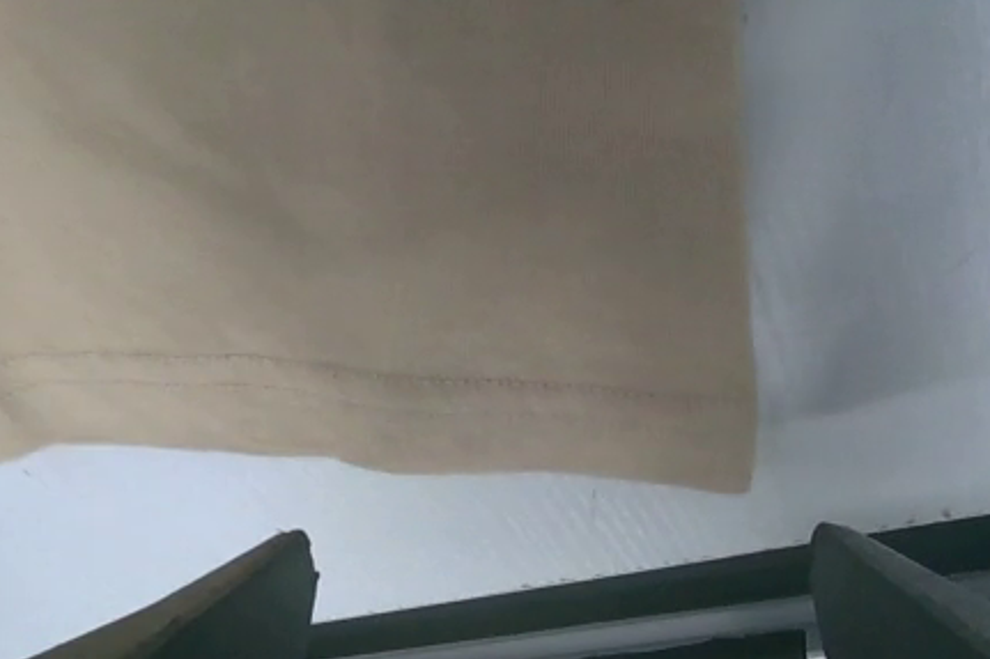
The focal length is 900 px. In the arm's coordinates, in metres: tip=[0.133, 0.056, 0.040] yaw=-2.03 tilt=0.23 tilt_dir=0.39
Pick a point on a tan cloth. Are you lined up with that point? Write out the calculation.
Tan cloth: pixel (331, 166)
Going straight down, the gripper lands at: (588, 425)
Offset right in the image ≈ -0.041 m
Offset up in the image ≈ 0.050 m
Image right, in the arm's axes = (cos(yaw), sin(yaw)) = (cos(-2.03), sin(-2.03)) = (-0.443, -0.896)
Image up, in the arm's axes = (-sin(yaw), cos(yaw)) = (0.896, -0.443)
Move = offset right × image right + offset up × image up = -0.041 × (-0.443, -0.896) + 0.050 × (0.896, -0.443) = (0.063, 0.015) m
Goal = tip + move = (0.133, 0.056) + (0.063, 0.015) = (0.196, 0.071) m
Distance to move = √(0.063² + 0.015²) = 0.065 m
Lined up (within 0.02 m)? 0.065 ≥ 0.02, so no
